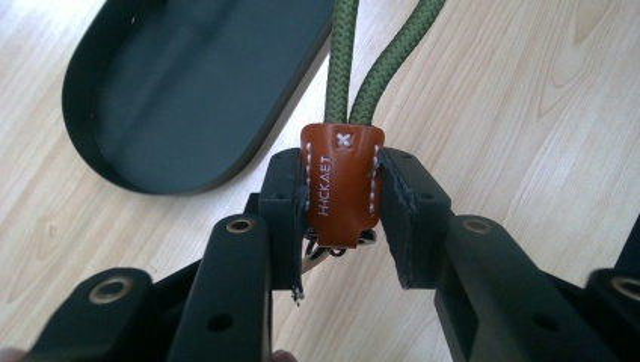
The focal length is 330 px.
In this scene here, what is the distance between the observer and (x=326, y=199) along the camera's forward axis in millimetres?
101

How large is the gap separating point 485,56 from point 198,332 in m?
0.295

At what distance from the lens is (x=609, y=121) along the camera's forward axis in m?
0.261

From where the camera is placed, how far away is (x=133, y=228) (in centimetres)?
26.3

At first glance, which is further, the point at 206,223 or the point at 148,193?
the point at 206,223

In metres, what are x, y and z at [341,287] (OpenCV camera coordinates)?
(0.017, 0.083, 0.256)

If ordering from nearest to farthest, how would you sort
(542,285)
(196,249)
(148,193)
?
(542,285) → (148,193) → (196,249)

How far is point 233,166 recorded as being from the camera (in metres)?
0.241

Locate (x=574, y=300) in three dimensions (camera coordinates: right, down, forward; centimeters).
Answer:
(5.1, 2.4, 6.6)

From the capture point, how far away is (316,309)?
0.835 ft

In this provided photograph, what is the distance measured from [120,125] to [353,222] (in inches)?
9.88

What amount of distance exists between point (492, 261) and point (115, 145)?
29.2 cm

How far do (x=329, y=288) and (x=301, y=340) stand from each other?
0.045 m

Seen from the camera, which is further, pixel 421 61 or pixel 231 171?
pixel 421 61

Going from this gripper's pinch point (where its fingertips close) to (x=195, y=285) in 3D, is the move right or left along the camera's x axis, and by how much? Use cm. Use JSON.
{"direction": "left", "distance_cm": 3.2}

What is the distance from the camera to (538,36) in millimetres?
268

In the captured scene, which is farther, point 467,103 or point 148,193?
point 467,103

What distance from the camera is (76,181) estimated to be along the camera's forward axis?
0.267 meters

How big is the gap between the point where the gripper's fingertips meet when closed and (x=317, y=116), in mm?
165

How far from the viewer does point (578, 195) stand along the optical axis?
0.257 m

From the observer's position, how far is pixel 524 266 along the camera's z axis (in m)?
0.064

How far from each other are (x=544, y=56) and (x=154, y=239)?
35.0cm

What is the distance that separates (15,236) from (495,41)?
0.423 m

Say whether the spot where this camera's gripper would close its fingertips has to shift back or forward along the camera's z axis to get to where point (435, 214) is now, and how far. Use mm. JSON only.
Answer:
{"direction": "back", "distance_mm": 33}

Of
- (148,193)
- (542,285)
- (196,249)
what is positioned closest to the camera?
(542,285)

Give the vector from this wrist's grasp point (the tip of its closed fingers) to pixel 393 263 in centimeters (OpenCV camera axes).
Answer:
(4.7, 6.2, 14.4)

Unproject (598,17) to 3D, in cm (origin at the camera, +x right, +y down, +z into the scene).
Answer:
(23.0, -13.6, 26.9)
